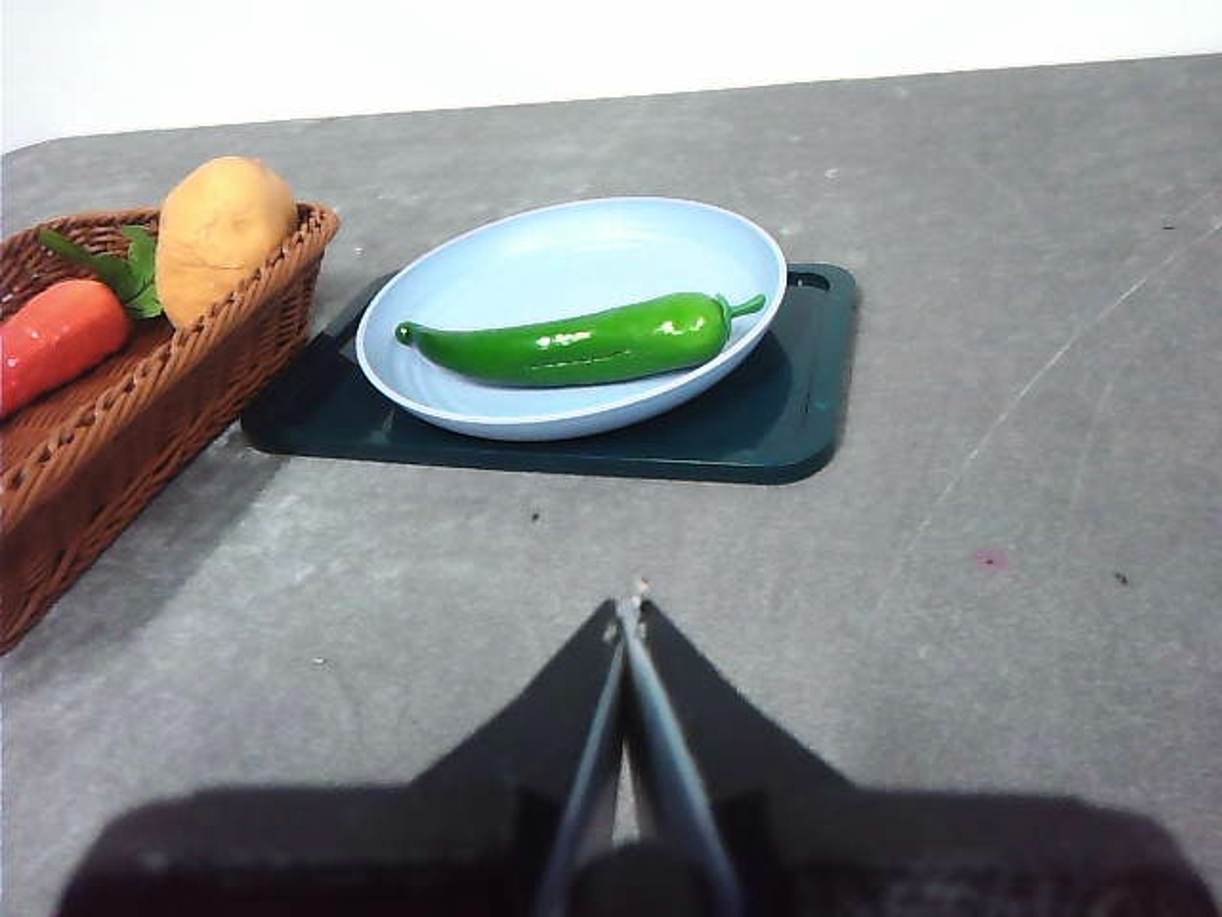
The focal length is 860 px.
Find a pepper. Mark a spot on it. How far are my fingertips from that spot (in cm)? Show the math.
Where the fingertips would meet: at (625, 622), depth ≈ 13.4 cm
Pepper: at (575, 342), depth ≈ 36.1 cm
Ahead = object depth - fingertip depth = 36.1 - 13.4 = 22.7 cm
Right of the fingertips ≈ -2.1 cm
Down from the fingertips ≈ -7.3 cm
Straight-line distance = √(ahead² + right² + down²) = √(22.7² + (-2.1)² + (-7.3)²) = 23.9 cm
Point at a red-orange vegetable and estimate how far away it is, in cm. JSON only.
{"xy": [58, 335], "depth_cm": 40.8}
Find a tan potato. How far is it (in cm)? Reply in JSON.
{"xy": [220, 230], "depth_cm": 38.9}
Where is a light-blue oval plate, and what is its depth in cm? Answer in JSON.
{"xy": [480, 268], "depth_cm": 45.6}
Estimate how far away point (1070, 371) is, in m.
0.346
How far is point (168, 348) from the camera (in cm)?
33.8
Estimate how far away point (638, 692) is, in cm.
10.8
